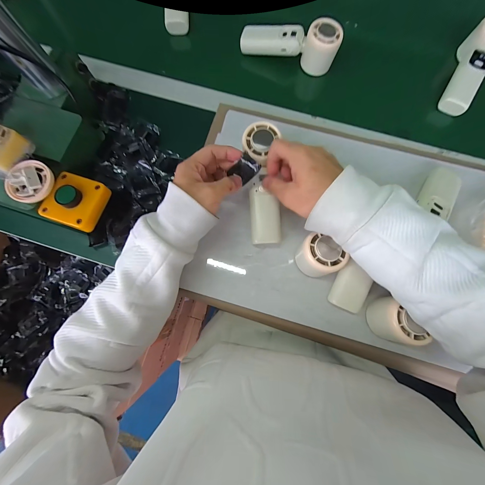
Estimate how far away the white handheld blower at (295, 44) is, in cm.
39.8
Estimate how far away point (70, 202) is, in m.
0.297
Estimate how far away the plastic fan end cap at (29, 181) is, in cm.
29.8
